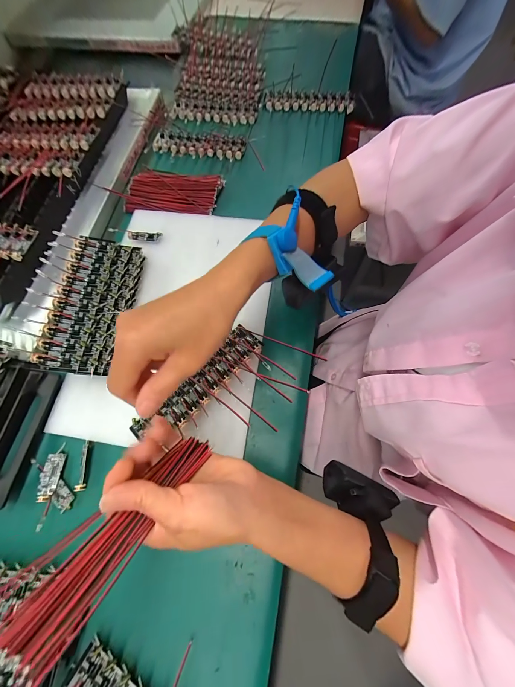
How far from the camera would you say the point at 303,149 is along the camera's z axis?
1.428 feet

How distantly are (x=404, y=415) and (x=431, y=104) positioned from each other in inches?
41.26

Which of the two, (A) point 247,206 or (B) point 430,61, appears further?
(B) point 430,61

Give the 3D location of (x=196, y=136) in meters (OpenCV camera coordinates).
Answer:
(-0.104, -0.352, 0.442)

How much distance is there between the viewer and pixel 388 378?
24.3cm

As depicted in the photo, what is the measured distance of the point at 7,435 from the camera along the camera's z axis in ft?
0.913

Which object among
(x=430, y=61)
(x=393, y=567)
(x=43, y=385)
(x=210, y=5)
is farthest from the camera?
(x=430, y=61)

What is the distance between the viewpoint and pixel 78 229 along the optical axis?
14.95 inches

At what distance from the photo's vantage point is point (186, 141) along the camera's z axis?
442mm

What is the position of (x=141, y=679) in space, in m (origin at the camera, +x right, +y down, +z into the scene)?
(-0.094, 0.272, 0.211)

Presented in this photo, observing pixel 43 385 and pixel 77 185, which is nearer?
pixel 43 385

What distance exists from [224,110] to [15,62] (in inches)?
24.56

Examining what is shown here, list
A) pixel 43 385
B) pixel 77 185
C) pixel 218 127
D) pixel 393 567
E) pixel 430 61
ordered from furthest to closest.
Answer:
1. pixel 430 61
2. pixel 218 127
3. pixel 77 185
4. pixel 43 385
5. pixel 393 567

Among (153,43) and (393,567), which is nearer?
(393,567)

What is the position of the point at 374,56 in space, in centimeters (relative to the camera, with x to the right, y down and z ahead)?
(31.6, -77.8, 70.6)

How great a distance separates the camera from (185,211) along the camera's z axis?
0.385m

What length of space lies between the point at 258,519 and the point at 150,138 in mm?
595

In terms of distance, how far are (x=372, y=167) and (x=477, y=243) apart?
0.108m

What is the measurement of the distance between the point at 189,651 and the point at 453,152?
17.63 inches

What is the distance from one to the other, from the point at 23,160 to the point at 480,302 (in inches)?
22.65

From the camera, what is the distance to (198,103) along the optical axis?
0.489 metres

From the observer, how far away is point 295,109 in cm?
46.9

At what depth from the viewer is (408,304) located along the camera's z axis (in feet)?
0.821
